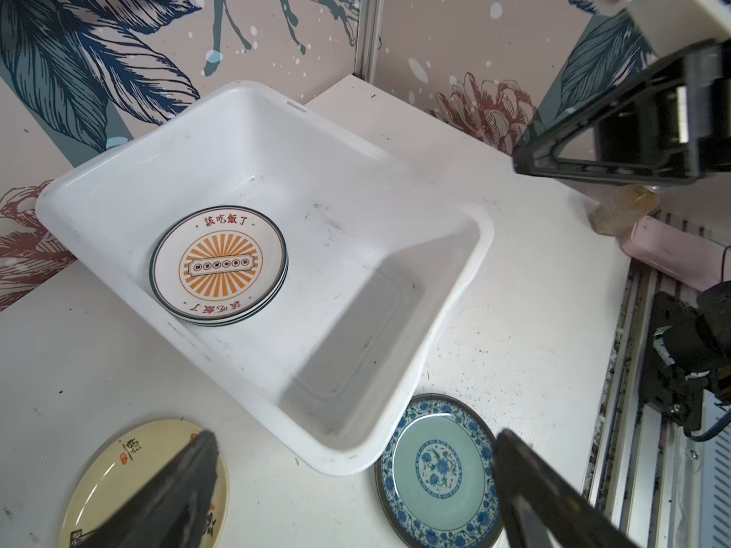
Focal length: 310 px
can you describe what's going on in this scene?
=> a white tub sits on a white tabletop with a small stack of patterned plates inside it, and two more plates lie on the table nearby. dark gripper fingers poke in from the bottom edge, and the walls behind have a leaf and flower print. some other dark equipment shows on the right side.
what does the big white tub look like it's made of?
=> it looks like smooth, glossy plastic.
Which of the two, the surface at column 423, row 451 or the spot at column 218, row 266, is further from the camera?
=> spot at column 218, row 266
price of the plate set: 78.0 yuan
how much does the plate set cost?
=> 78.0 yuan
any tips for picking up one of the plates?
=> grip it gently by the rim
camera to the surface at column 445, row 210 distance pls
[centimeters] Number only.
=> 38.9
